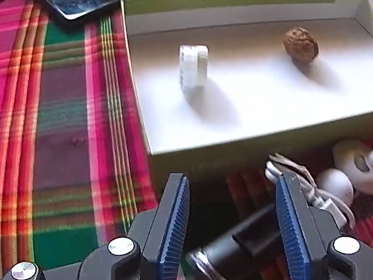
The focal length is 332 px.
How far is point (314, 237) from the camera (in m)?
0.08
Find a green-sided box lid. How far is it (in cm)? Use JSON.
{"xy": [285, 144], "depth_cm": 18.0}
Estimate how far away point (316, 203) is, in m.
0.16
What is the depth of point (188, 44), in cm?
26.5
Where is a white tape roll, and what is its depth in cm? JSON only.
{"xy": [194, 65], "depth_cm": 21.3}
